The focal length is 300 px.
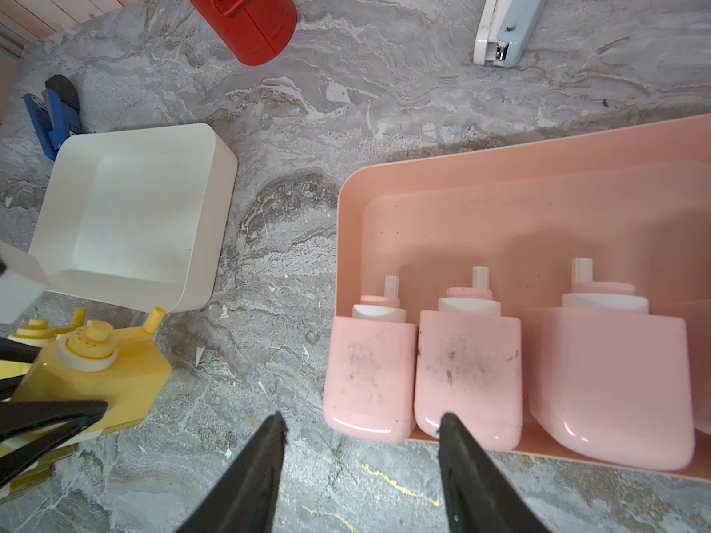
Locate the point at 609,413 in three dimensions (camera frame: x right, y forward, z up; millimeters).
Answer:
(114, 131, -61)

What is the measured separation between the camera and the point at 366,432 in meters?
0.167

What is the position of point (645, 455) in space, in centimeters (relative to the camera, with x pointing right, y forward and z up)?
(12.6, 12.7, -7.7)

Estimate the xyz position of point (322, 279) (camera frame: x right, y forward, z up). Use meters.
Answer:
(-0.031, 0.282, -0.011)

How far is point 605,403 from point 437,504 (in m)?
0.146

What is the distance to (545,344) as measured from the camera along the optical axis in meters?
0.154

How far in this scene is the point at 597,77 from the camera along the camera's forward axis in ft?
0.751

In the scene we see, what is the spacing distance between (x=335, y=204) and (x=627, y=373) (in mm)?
236

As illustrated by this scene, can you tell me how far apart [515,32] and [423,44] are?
0.088 metres

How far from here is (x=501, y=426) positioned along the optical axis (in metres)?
0.146

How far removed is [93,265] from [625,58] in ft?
1.952

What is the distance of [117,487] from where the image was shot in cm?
32.3

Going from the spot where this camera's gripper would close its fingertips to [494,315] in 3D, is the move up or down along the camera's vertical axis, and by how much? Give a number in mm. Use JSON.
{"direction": "up", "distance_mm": 24}

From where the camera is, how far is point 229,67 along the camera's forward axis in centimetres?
37.3

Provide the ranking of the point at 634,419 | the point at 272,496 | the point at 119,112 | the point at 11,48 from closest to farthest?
the point at 272,496 < the point at 634,419 < the point at 119,112 < the point at 11,48

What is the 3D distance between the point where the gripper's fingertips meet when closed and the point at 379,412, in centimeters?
7.4

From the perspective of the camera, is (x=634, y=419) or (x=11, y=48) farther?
(x=11, y=48)

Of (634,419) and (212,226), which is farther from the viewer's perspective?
(212,226)

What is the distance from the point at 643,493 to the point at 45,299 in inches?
25.74

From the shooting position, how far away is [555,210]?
0.727 feet

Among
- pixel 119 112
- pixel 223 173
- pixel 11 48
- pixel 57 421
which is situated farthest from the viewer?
pixel 11 48

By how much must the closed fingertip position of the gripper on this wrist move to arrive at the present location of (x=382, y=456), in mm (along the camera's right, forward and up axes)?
(18, 142, -91)

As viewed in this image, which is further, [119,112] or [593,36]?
[119,112]

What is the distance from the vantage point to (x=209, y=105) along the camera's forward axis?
0.374m

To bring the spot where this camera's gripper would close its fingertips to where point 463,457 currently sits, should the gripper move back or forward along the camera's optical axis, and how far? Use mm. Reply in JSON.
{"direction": "back", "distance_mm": 22}

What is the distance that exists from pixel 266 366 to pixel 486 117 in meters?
0.289

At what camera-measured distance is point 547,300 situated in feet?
0.702
